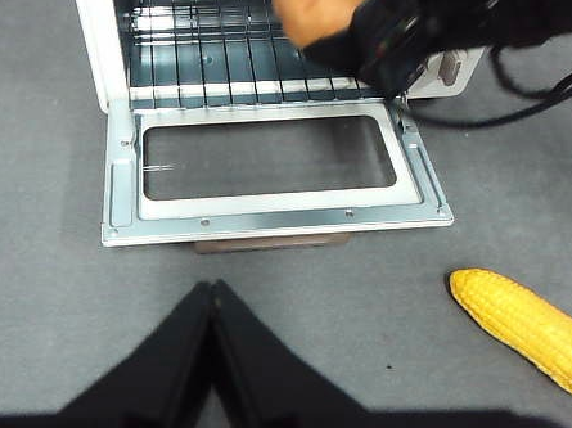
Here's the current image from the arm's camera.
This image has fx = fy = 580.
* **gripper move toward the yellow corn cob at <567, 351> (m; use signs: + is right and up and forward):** (0.26, -0.19, 0.25)
